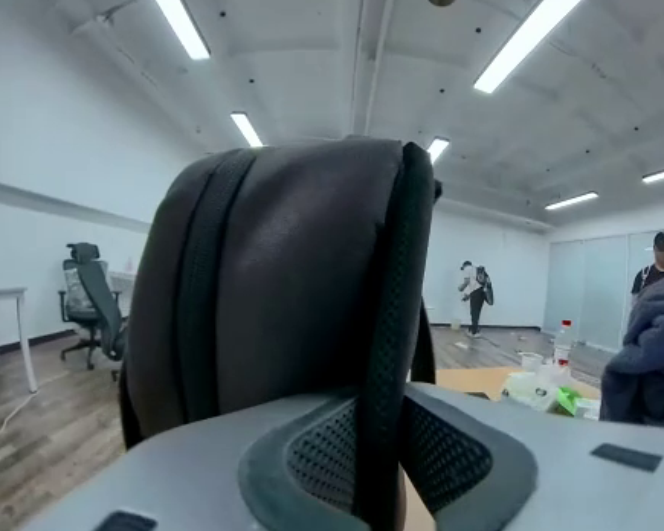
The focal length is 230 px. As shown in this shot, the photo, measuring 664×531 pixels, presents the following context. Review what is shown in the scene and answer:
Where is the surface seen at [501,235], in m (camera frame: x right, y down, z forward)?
(3.964, -0.745, 4.520)

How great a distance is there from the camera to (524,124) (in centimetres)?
253.1

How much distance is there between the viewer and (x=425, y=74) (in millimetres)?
2292

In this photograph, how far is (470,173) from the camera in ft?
14.282

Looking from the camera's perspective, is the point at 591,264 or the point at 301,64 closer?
the point at 301,64

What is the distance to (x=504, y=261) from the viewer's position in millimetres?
4478

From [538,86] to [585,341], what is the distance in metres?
4.937

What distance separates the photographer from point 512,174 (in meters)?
4.058

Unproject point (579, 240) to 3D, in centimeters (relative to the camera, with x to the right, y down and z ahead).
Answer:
(545.0, -62.6, 336.0)

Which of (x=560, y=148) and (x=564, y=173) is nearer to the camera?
(x=560, y=148)

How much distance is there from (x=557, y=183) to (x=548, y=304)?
2.947 m

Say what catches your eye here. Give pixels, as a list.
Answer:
- backpack (272,293)

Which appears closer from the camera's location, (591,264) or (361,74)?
(361,74)

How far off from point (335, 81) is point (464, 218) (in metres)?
3.859

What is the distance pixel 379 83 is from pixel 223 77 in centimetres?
208.7

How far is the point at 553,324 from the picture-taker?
3822 mm

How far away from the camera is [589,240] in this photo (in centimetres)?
308.1

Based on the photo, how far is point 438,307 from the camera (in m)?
4.579
